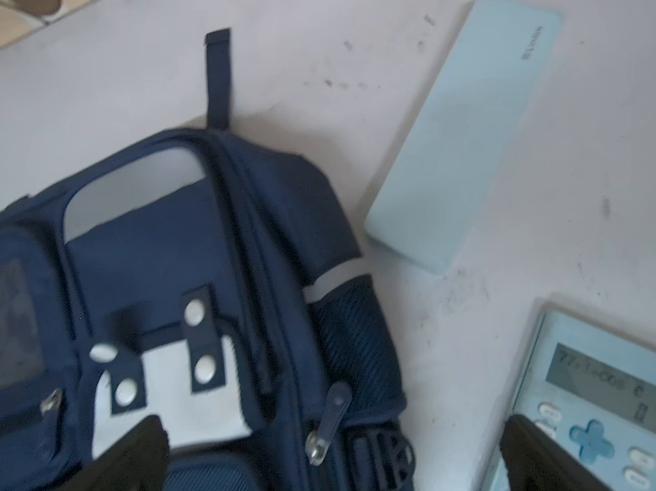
- How long would the pale blue case near (464, 139) be if I held it up to a ruler in mm? A rough figure will do. Just the number.
= 209
- Of the pale blue case near (464, 139) and the pale blue calculator near (600, 401), which sits deeper in the scene?
= pale blue case
- Find the true width of the pale blue case near (464, 139). Answer in mm. A rough figure will do. Just the number.
= 67
- Find the real distance, not the image one, between the pale blue calculator near (600, 401) and the pale blue case near (464, 139). Answer in mm. A rough figure will do. Just the number.
= 173
